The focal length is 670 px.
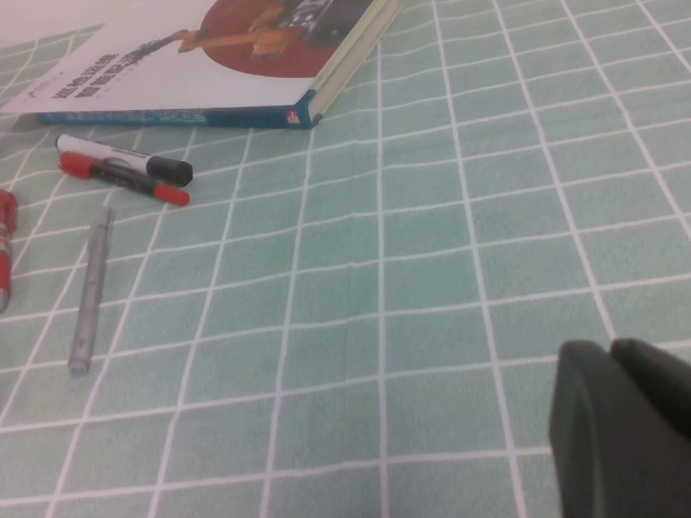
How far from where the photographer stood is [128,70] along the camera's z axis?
566 mm

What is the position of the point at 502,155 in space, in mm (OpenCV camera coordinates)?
(91, -60, 392)

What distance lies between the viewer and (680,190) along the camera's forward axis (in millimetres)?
332

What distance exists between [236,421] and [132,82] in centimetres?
35.4

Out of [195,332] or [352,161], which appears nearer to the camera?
[195,332]

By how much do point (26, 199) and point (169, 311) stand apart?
0.192m

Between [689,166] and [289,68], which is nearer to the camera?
[689,166]

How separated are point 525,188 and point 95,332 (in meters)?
0.241

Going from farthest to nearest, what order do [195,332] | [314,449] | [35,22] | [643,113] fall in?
[35,22], [643,113], [195,332], [314,449]

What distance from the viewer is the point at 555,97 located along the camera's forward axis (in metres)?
0.423

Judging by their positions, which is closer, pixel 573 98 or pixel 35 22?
pixel 573 98

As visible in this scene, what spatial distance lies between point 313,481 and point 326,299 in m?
0.101

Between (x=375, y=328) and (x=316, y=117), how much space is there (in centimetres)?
20.2

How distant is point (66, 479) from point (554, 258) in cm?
23.8

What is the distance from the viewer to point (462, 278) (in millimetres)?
324

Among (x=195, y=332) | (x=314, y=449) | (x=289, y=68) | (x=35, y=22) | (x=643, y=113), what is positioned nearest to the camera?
(x=314, y=449)

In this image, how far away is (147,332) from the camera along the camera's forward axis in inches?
13.59

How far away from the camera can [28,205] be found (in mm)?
469

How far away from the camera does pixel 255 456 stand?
0.897 ft

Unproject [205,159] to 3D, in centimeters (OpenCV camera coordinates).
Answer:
(-9.7, -6.9, 46.5)

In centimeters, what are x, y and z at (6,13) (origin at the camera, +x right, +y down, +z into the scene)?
(-37.7, -27.3, 75.0)

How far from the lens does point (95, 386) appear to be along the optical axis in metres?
0.325

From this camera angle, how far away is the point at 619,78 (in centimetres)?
42.2
